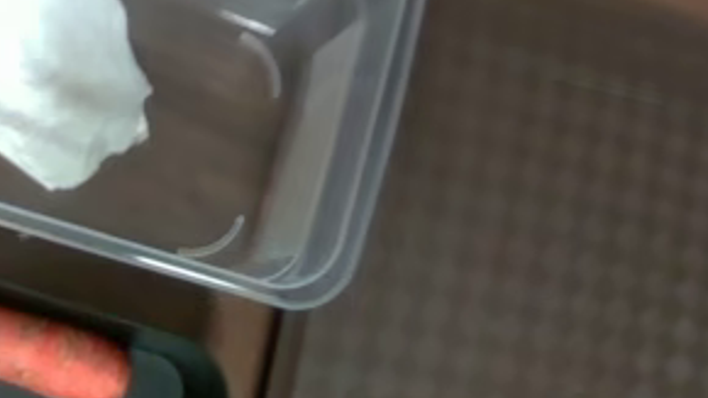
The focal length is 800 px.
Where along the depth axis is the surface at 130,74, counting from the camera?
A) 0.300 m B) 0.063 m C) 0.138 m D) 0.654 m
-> A
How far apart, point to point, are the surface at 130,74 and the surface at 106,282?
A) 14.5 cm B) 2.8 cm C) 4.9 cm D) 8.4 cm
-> D
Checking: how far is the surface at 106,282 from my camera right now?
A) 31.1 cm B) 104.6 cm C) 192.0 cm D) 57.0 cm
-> A
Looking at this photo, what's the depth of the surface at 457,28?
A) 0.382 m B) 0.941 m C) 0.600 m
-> A
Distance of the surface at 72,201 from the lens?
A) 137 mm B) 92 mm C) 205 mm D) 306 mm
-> D
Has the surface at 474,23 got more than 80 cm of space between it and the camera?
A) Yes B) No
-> B
